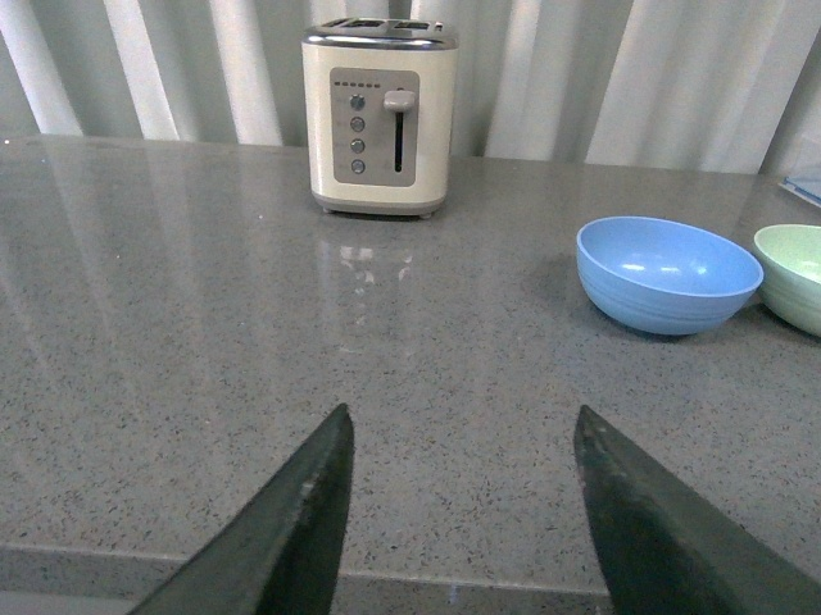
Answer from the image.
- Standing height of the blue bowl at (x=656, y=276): 5.7 centimetres.
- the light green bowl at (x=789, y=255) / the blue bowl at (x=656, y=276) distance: 12.7 centimetres.
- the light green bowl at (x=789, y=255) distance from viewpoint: 45.0 centimetres.
